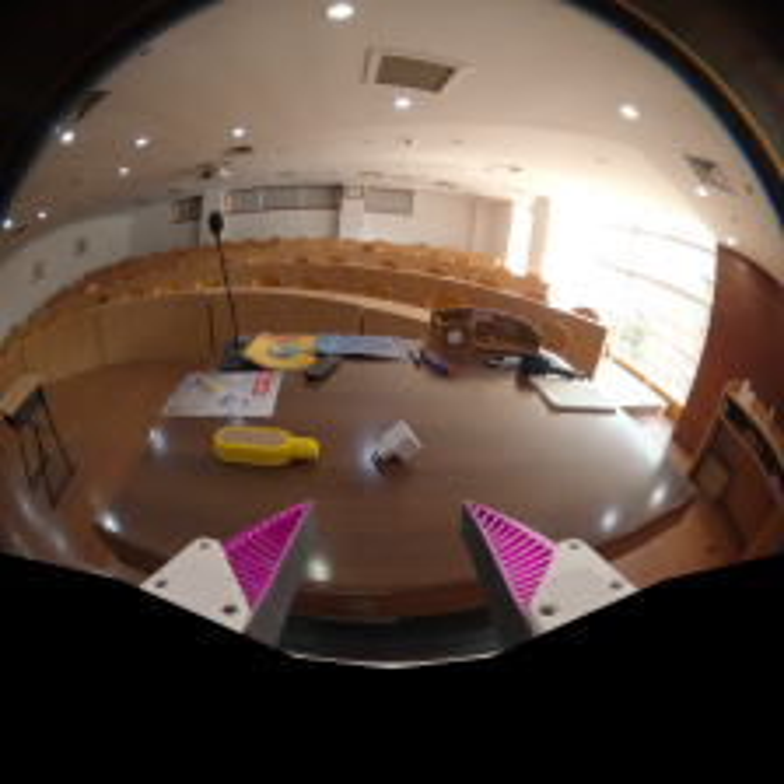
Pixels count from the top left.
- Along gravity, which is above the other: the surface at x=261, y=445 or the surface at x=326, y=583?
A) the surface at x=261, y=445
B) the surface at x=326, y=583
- A) the surface at x=261, y=445
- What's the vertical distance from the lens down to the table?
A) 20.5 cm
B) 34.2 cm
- B) 34.2 cm
